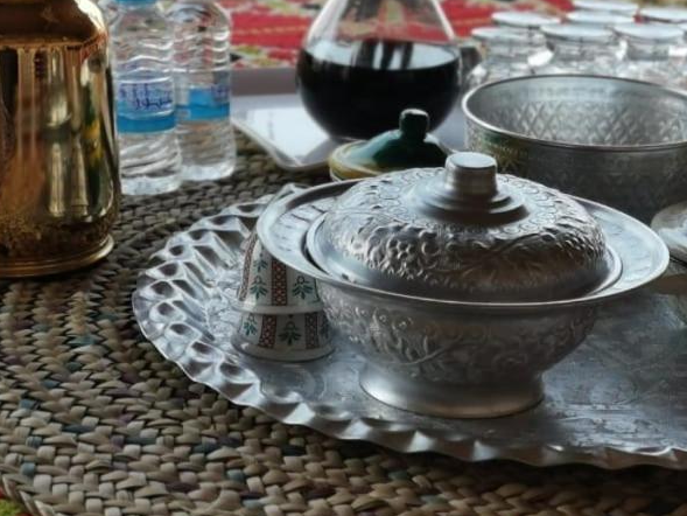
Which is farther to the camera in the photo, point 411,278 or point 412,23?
point 412,23

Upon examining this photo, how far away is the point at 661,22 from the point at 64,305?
0.56 meters

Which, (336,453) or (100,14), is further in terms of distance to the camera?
(100,14)

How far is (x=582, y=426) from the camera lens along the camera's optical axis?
34.8 inches

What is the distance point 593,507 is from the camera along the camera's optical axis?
84 centimetres

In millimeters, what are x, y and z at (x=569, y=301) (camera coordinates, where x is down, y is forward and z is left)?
(21, 834, -106)

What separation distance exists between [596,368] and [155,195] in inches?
17.1

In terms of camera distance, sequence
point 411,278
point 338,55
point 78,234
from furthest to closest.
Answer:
point 338,55 > point 78,234 > point 411,278

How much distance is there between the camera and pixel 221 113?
1344mm

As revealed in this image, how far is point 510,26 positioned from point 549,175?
30 cm

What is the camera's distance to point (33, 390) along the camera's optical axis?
37.6 inches

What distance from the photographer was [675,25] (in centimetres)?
136

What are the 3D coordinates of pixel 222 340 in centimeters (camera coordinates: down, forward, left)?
(4, 98, 7)

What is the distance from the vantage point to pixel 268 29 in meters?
1.89

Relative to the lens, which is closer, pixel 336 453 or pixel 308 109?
pixel 336 453

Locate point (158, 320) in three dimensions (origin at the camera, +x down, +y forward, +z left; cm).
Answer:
(3, 100, 10)

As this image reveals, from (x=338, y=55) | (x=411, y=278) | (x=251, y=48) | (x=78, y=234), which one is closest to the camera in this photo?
(x=411, y=278)

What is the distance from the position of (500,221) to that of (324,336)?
14 centimetres

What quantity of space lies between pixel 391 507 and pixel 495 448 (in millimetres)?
57

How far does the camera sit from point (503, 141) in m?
1.07

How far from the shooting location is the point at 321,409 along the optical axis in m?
0.89

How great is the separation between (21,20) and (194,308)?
0.21 meters

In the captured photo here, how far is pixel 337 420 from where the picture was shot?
0.87m
